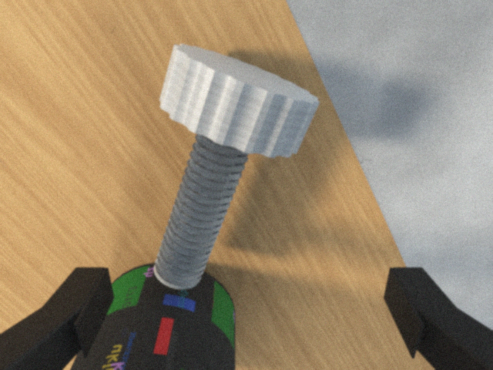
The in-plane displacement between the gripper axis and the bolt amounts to 0.6 centimetres left and 5.2 centimetres up.
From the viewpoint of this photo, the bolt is 9.5 centimetres away.
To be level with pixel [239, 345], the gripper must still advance 5.2 centimetres.
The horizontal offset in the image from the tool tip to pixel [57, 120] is 7.6 centimetres left.
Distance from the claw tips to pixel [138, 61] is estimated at 8.9 centimetres.
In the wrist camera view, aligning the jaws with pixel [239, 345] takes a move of 0.5 centimetres left and 8.9 centimetres down.
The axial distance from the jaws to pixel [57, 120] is 5.0 centimetres.
